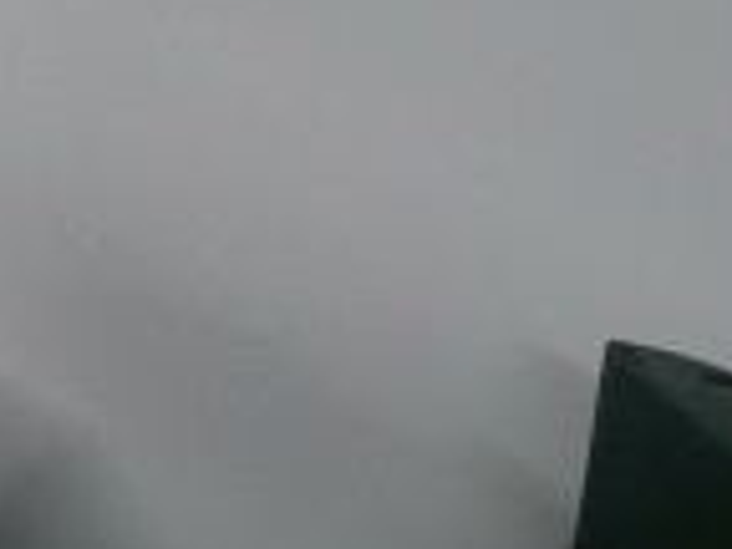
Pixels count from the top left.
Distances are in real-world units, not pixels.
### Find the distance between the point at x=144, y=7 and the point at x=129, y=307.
0.045 m

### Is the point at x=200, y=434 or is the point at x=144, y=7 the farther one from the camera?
the point at x=144, y=7

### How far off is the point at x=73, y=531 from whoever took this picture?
0.102 m

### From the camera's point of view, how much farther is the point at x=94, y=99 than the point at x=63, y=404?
0.023 m

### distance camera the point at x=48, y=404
0.109 m

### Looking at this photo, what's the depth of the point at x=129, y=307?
0.116 m

